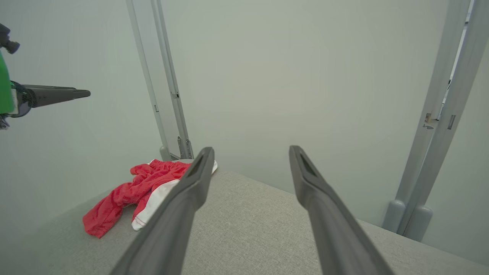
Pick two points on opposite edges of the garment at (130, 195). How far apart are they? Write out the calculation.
Physical size ≈ 24.2 cm
Edge pixels: (88, 233), (169, 161)
Size in pixels = √((169 − 88)² + (233 − 161)²) = 108 px
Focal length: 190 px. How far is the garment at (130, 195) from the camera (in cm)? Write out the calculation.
Depth = focal length × physical size ÷ size in pixels = 190 × 24.2 ÷ 108 = 42.6 cm
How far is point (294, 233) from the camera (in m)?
0.308
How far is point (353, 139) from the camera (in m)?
0.549
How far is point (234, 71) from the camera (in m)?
0.722
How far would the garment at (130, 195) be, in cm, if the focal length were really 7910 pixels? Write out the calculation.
Depth = focal length × physical size ÷ size in pixels = 7910 × 24.2 ÷ 108 = 1772.4 cm
